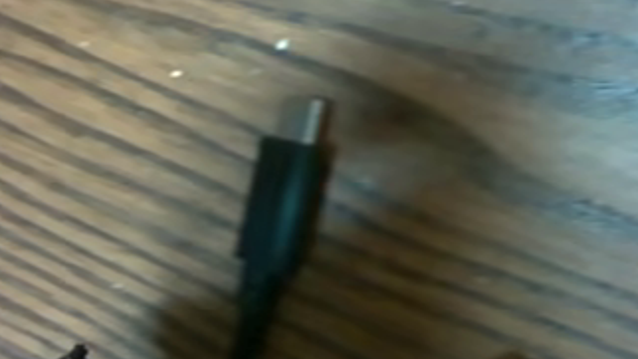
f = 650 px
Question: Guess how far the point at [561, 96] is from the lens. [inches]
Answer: Roughly 3.8 inches

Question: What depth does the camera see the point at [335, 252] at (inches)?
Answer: Roughly 4.1 inches

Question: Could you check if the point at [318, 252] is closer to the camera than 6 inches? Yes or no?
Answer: Yes

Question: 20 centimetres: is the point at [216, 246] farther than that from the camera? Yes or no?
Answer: No

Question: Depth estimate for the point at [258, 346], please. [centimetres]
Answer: Roughly 10.9 centimetres

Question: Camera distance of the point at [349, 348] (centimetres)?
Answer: Roughly 10.5 centimetres

